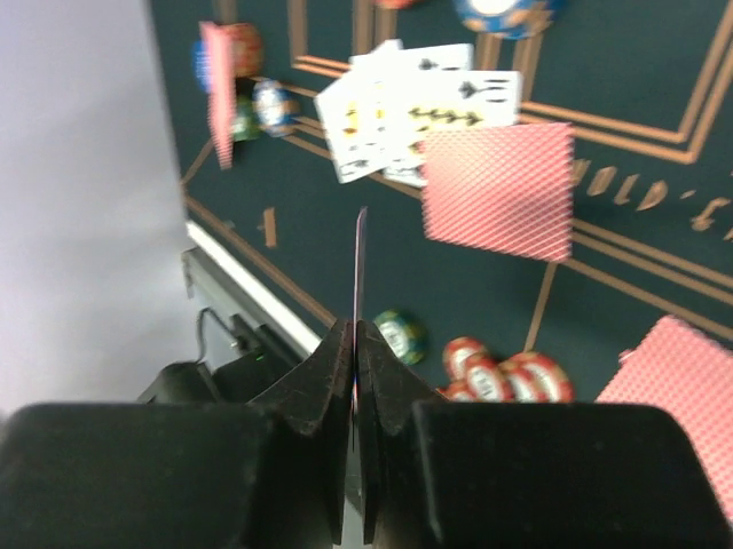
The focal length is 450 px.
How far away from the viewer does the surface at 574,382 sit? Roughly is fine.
It's 225 millimeters away.
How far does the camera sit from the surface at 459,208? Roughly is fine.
248 millimeters.
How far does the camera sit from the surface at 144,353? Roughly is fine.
786 millimeters or so.
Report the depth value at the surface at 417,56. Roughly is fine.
It's roughly 237 millimeters from the lens.
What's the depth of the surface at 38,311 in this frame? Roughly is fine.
Looks like 640 millimeters.
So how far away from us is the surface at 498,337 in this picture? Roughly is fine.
The camera is 256 millimeters from the surface at 498,337.
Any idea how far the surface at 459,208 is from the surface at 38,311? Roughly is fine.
I'd say 657 millimeters.
